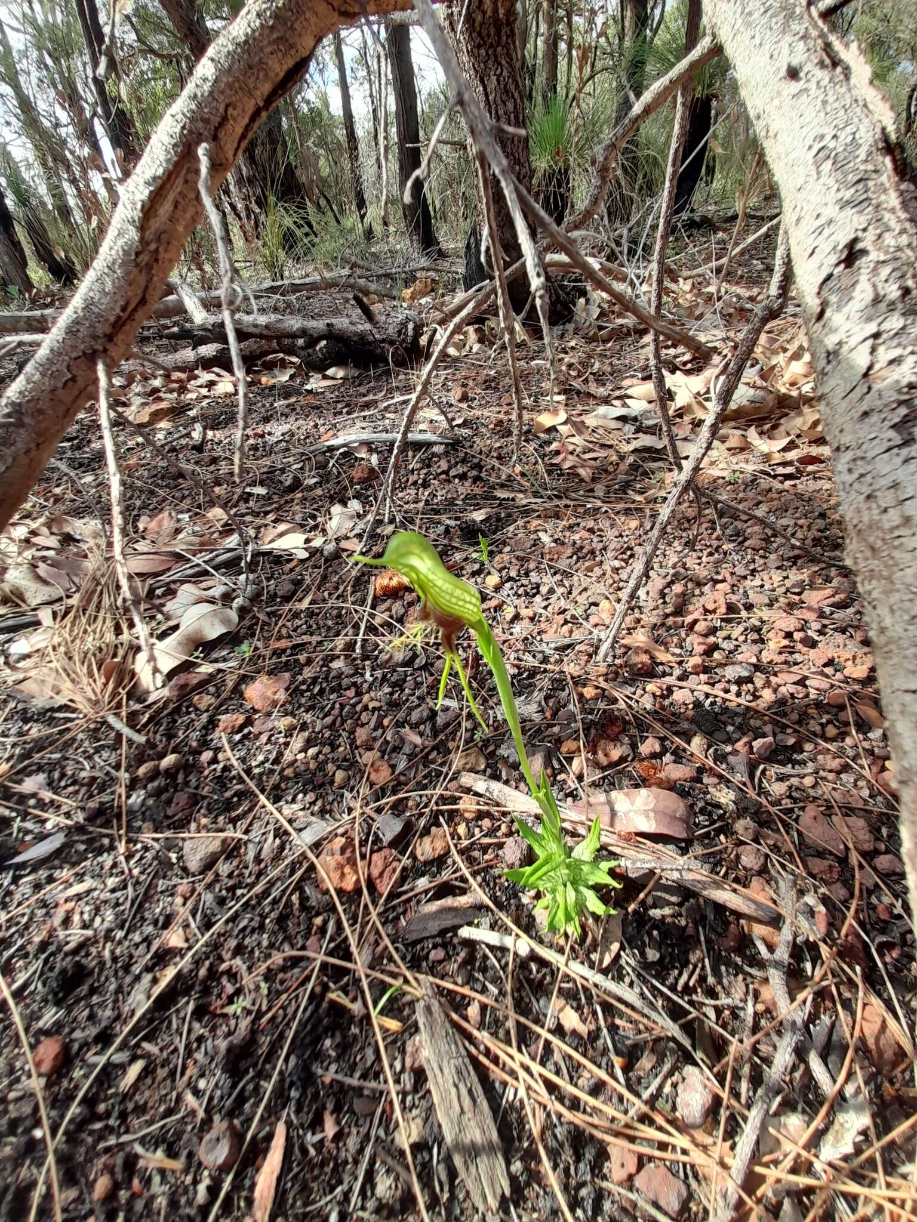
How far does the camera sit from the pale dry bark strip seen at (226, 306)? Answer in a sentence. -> The pale dry bark strip seen at (226, 306) is at a depth of 16.8 inches.
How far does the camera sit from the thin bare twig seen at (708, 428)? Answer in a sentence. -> The thin bare twig seen at (708, 428) is at a depth of 21.0 inches.
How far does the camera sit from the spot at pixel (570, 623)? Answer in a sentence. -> The spot at pixel (570, 623) is at a depth of 25.7 inches.
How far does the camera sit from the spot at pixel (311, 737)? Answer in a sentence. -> The spot at pixel (311, 737) is at a depth of 22.7 inches.
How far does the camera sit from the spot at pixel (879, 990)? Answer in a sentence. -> The spot at pixel (879, 990) is at a depth of 16.5 inches.
